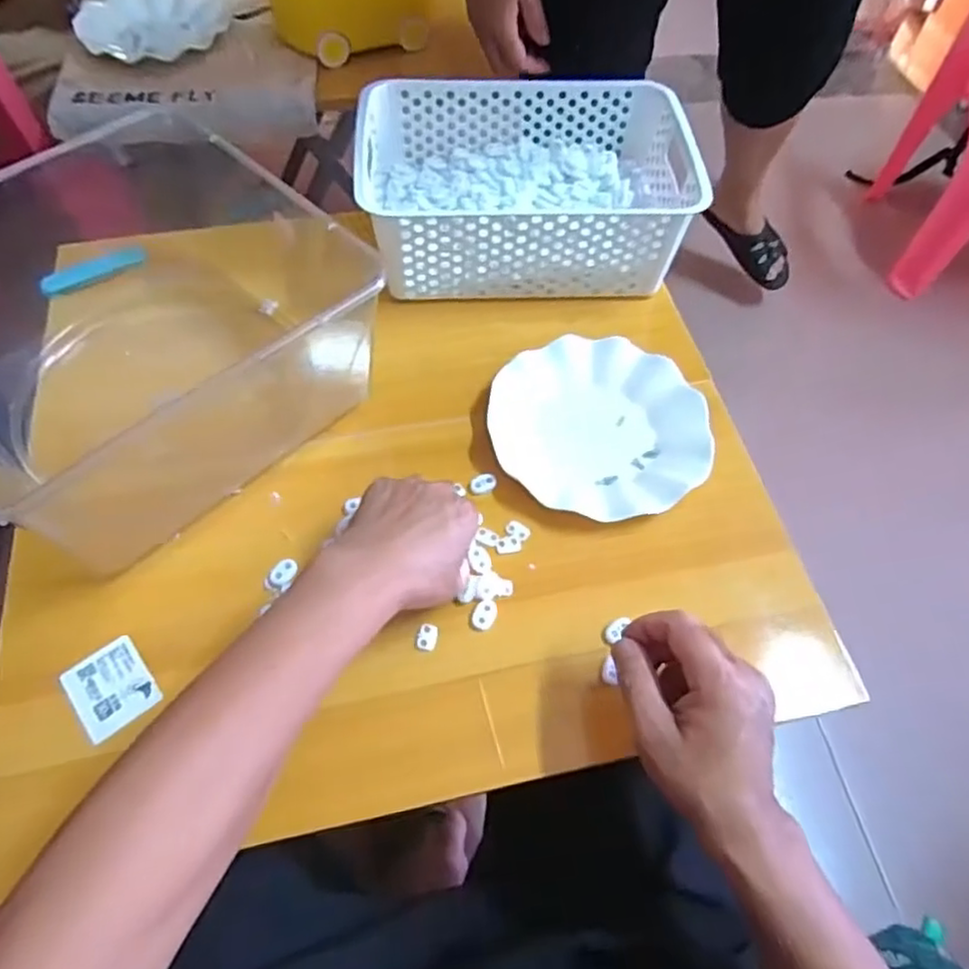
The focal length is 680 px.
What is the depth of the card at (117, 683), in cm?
47.3
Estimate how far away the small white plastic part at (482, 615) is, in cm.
50.4
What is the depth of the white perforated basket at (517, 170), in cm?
67.6
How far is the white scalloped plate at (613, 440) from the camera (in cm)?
58.5
